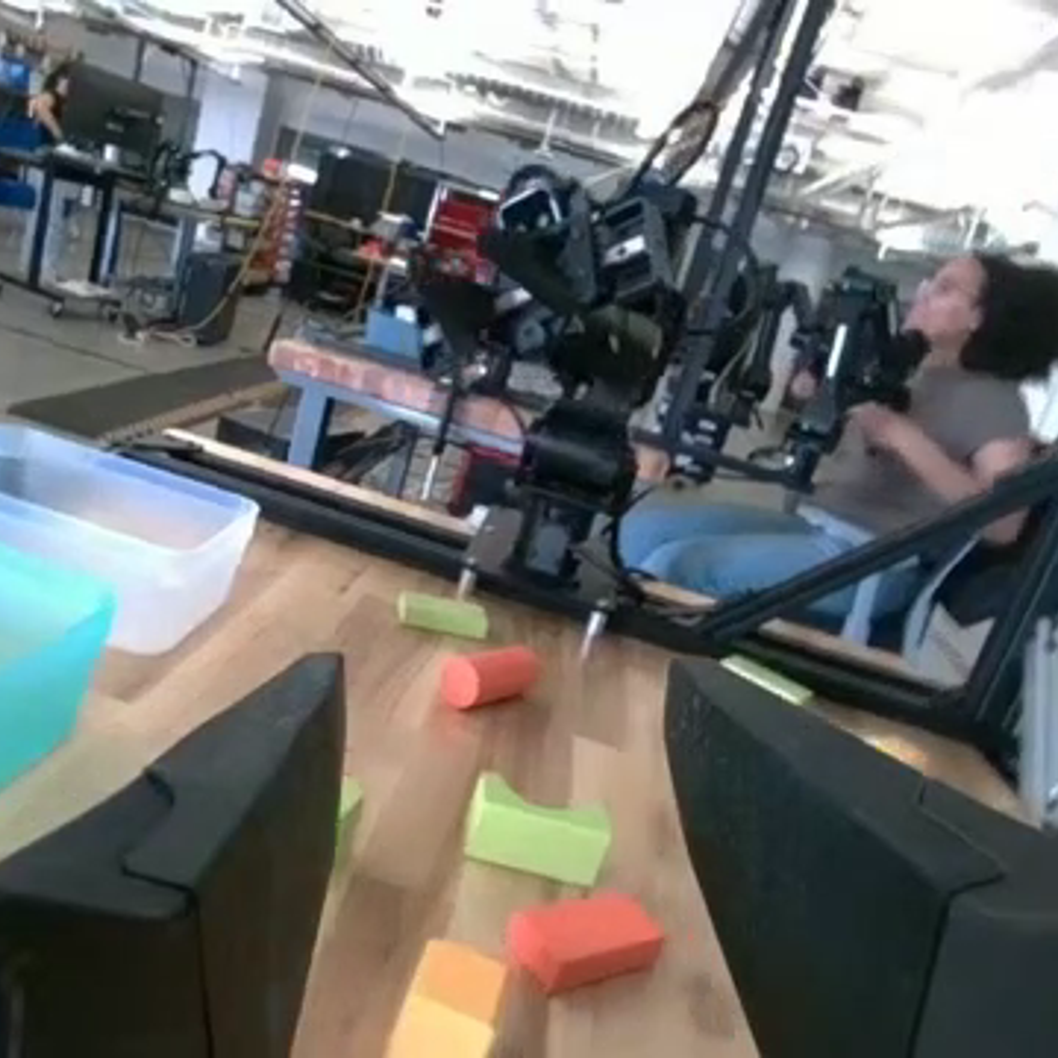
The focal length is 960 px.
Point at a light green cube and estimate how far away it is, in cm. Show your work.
Location: (551, 841)
Edge pixels: (471, 811), (605, 856)
Size in the image = sqrt((605 - 471)**2 + (856 - 811)**2) = 141 px
Real size ~ 6.3 cm
Depth = focal length * real size / size in the image = 960 * 6.3 / 141 = 42.9 cm
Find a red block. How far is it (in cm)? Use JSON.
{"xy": [583, 941], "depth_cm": 37.3}
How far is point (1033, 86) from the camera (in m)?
3.978
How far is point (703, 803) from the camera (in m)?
0.095
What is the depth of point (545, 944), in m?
0.366
